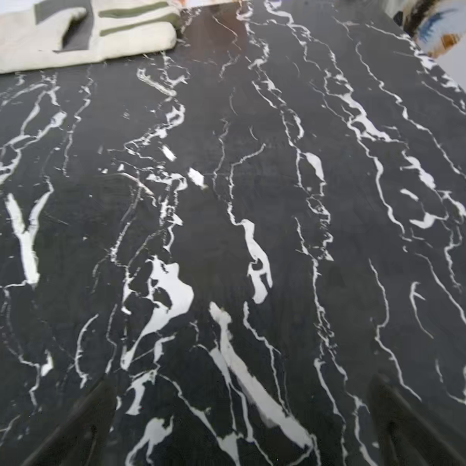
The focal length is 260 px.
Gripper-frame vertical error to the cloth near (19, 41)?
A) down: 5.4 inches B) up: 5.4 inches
B)
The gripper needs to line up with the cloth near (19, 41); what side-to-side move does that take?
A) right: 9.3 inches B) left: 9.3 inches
B)
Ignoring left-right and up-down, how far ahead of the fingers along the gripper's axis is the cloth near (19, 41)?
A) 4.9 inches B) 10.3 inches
B)
